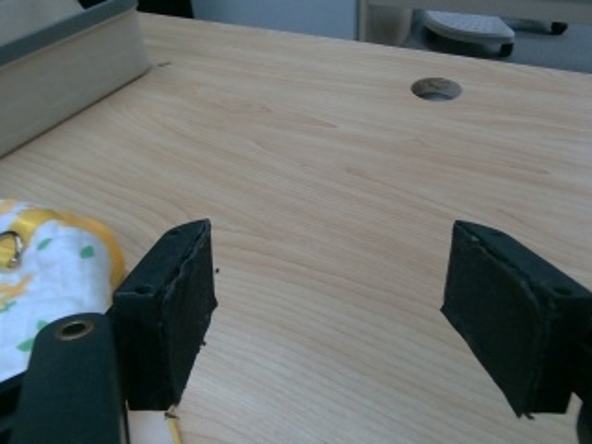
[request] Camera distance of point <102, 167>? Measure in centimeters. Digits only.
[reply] 35.4
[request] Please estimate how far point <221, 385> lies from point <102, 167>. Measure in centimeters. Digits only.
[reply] 23.8
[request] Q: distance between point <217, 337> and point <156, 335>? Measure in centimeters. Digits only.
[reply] 16.7
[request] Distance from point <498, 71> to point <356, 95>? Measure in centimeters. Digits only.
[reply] 15.6
